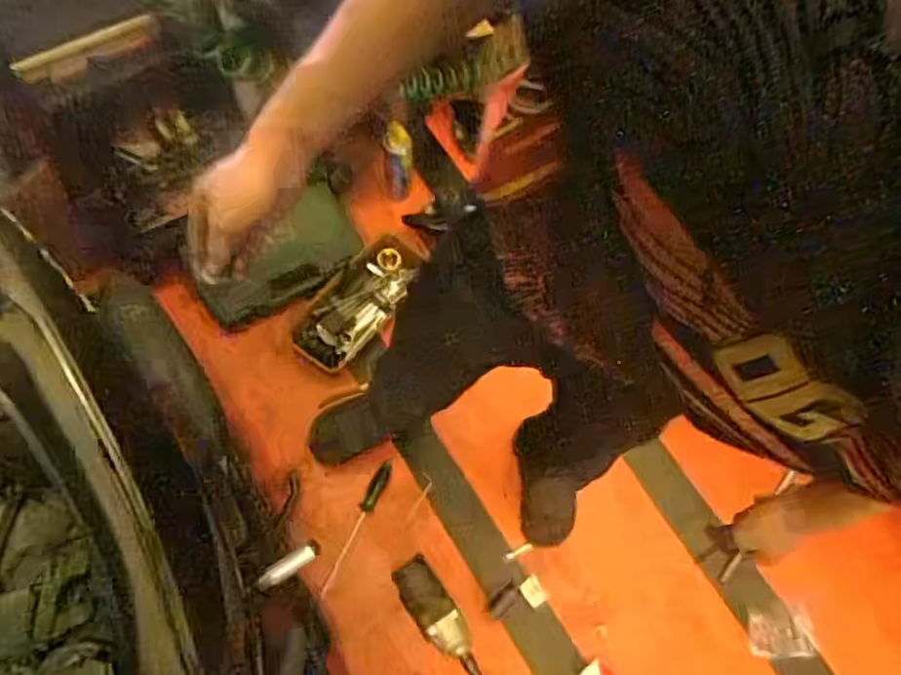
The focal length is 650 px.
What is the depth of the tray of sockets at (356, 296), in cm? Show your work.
Edges: (410, 248), (304, 357)
True size parallel to the image plane ~ 34.9 cm
Size in the image = sqrt((410 - 304)**2 + (357 - 248)**2) = 152 px
Distance from the camera = focal length * true size / size in the image = 650 * 34.9 / 152 = 149.2 cm
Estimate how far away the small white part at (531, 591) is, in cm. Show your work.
Edges: (525, 579), (541, 605)
True size parallel to the image plane ~ 6.3 cm
Size in the image = sqrt((541 - 525)**2 + (605 - 579)**2) = 31 px
Distance from the camera = focal length * true size / size in the image = 650 * 6.3 / 31 = 132.1 cm
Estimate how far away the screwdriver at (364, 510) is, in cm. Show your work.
Edges: (391, 463), (318, 597)
True size parallel to the image plane ~ 31.5 cm
Size in the image = sqrt((391 - 318)**2 + (597 - 463)**2) = 153 px
Distance from the camera = focal length * true size / size in the image = 650 * 31.5 / 153 = 133.8 cm
